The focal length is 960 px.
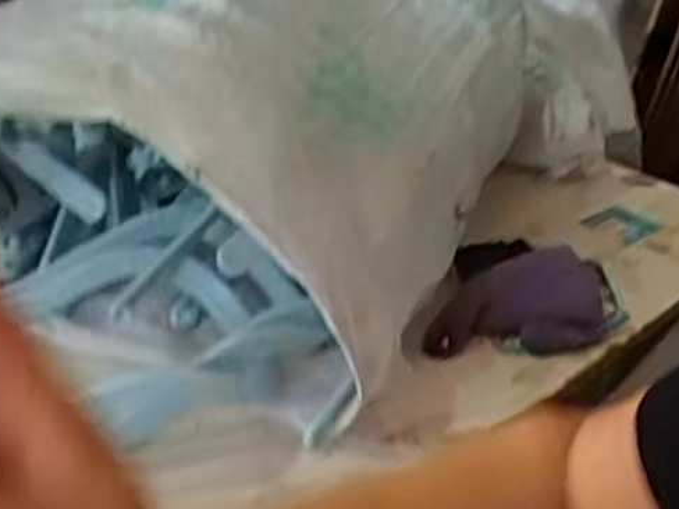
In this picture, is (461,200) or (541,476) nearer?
(541,476)

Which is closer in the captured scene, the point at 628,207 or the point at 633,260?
the point at 633,260

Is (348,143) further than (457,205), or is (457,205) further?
(457,205)

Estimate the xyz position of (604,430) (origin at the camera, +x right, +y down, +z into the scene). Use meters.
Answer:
(0.107, 0.071, 0.386)

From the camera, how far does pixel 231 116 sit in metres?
0.547

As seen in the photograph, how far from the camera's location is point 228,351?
0.578m

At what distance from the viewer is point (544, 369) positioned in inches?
26.01

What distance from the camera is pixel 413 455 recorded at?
1.944 ft

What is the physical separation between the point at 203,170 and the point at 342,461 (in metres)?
0.196

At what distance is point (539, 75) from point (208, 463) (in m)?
0.512

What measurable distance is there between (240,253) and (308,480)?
0.143 meters

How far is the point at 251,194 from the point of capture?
0.526m

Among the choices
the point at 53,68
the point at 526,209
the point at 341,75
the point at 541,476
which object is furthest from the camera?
the point at 526,209

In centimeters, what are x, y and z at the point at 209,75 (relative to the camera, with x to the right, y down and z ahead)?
(-8.0, -11.0, 58.7)

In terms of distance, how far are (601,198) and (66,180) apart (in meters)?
0.488

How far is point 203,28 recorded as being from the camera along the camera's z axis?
2.065 feet

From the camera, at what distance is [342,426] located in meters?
0.588

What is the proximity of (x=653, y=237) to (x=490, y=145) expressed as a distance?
0.177 meters

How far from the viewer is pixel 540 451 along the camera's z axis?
0.417 m

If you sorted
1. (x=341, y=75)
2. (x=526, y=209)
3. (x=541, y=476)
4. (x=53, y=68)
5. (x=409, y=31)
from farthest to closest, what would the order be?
(x=526, y=209) > (x=409, y=31) > (x=341, y=75) > (x=53, y=68) > (x=541, y=476)

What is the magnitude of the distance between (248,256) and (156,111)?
0.109 metres

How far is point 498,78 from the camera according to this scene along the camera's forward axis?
782 mm

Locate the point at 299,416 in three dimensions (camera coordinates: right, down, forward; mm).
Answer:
(-25, 103, 607)
